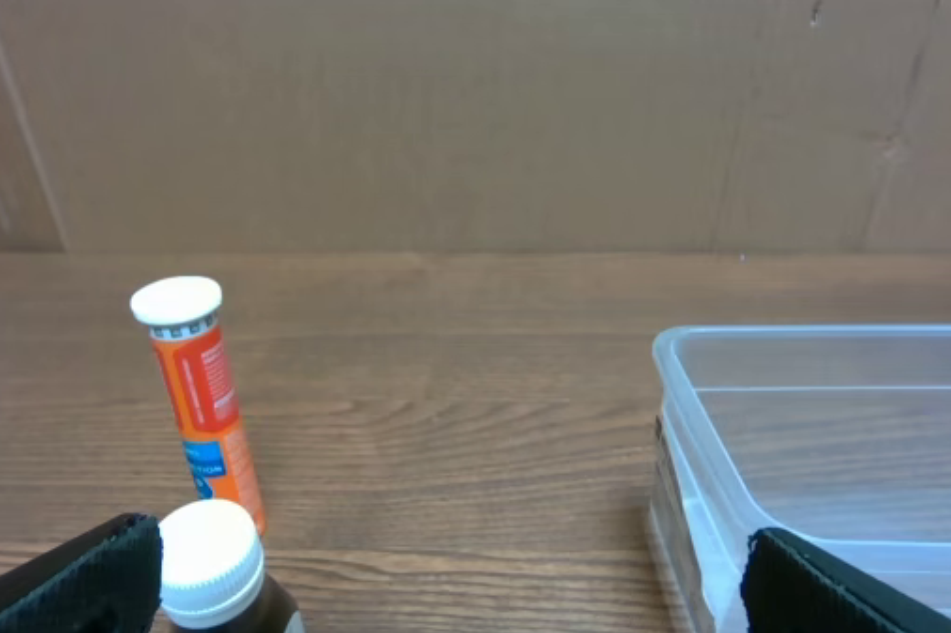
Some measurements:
Query: To move the bottle at (230, 607) closer to the middle of the picture, which way would it have to go, right or left?
Result: right
Query: Which side should I shove the white cap at (213, 564) from, right or left, so it slides out of the frame across the closer side edge?
Result: right
